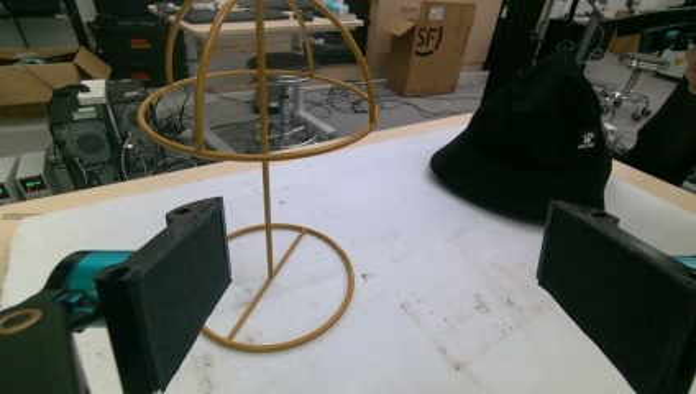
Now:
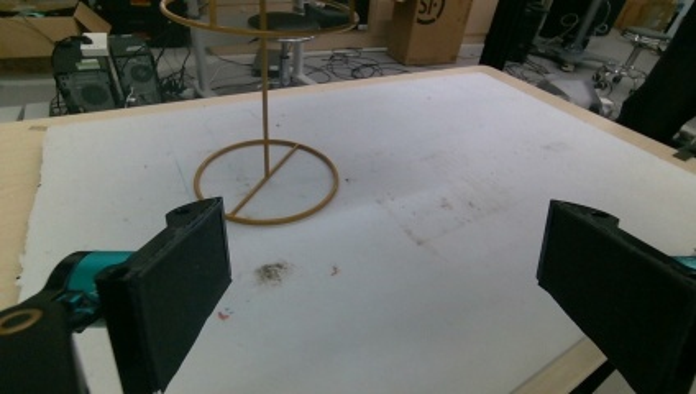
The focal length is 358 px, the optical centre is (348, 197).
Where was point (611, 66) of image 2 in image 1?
[611, 91]
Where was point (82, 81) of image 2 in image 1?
[78, 130]
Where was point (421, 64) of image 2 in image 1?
[420, 95]
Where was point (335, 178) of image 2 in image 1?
[350, 273]
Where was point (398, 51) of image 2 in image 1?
[397, 83]
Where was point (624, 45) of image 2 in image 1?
[621, 69]
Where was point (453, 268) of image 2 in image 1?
out of view
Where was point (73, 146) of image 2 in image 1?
[46, 245]
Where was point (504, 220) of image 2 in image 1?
[553, 325]
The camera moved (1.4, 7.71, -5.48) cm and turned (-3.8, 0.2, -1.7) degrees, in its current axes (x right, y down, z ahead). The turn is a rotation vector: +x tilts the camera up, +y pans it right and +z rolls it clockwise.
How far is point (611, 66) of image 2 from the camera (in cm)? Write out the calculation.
Match in image 1: (611, 91)
Lens distortion: small
Corrected for the turn = (611, 91) rotated by (3.8, -0.2, 1.7) degrees = (618, 73)
Parallax in x = 618 − 611 = 7 px, too small to triangulate
Estimated depth ≈ 297.1 cm
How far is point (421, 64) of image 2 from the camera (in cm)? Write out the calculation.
Match in image 1: (420, 95)
Lens distortion: small
Corrected for the turn = (420, 95) rotated by (3.8, -0.2, 1.7) degrees = (424, 71)
Parallax in y = 71 − 64 = 7 px, too small to triangulate
Estimated depth ≈ 283.3 cm
